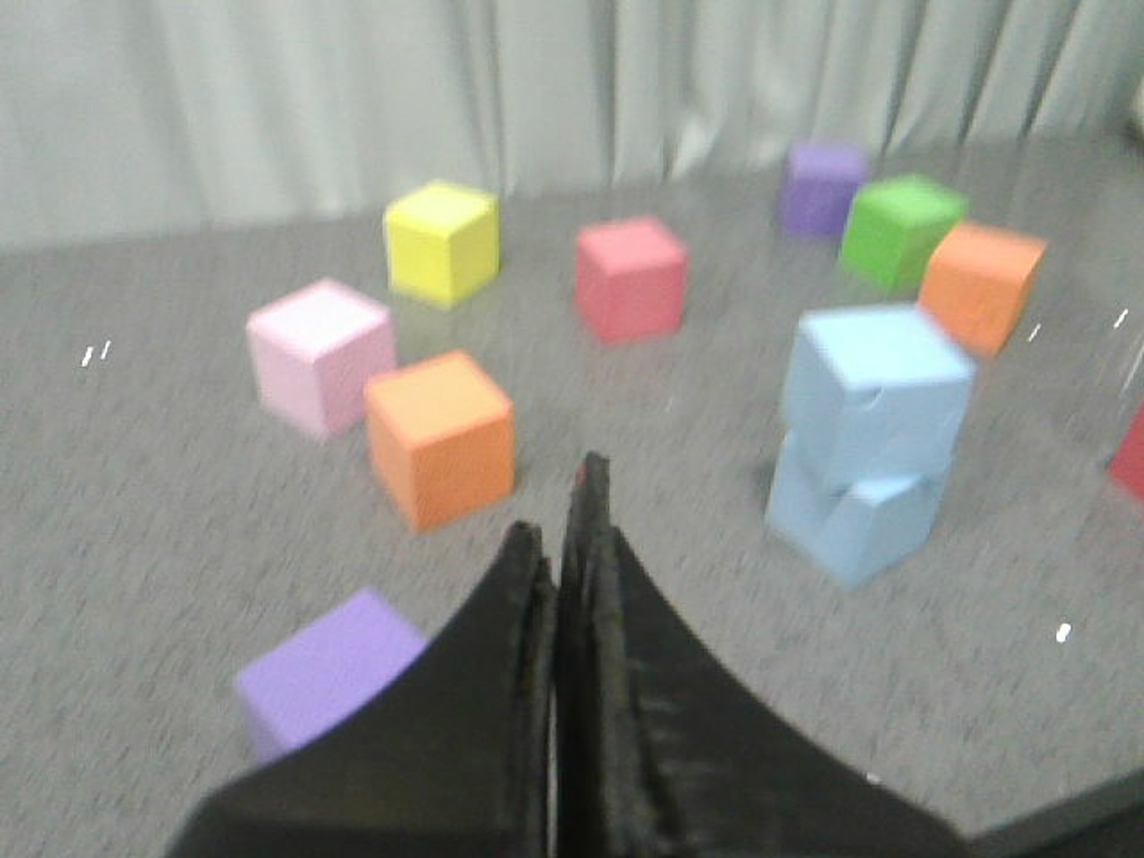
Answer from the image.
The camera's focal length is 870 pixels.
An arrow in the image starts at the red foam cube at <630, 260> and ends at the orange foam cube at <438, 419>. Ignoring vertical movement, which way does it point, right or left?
left
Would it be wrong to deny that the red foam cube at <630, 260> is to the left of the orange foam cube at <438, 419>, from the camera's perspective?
no
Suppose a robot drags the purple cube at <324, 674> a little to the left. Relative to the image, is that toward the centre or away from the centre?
away from the centre
